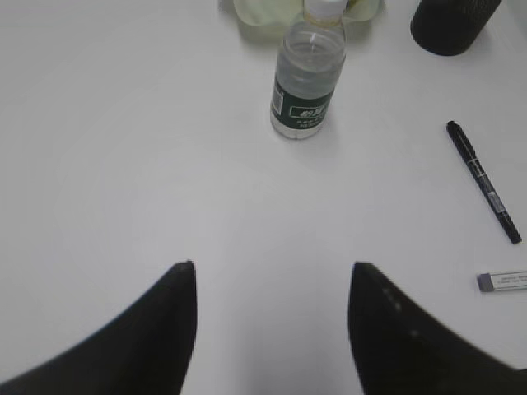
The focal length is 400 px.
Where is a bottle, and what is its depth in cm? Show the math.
Location: (311, 53)
Edge pixels: (277, 64), (340, 72)
Apparent span = √((340 − 277)² + (72 − 64)²) = 64 px
True span ≈ 5.4 cm
Depth = focal length × true span / apparent span = 400 × 5.4 / 64 = 33.8 cm
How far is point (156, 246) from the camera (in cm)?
37.9
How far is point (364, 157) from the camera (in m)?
0.430
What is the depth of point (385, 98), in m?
0.463
